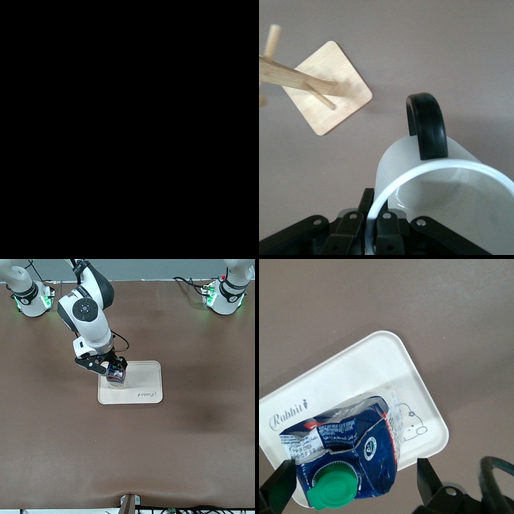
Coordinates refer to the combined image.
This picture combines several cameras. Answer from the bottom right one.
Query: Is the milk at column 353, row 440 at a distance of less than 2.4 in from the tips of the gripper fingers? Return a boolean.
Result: True
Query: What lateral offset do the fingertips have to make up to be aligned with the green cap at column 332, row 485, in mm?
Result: 14 mm left
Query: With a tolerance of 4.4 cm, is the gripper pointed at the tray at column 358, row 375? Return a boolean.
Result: False
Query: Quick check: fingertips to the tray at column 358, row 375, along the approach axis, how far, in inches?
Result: 6.9 in
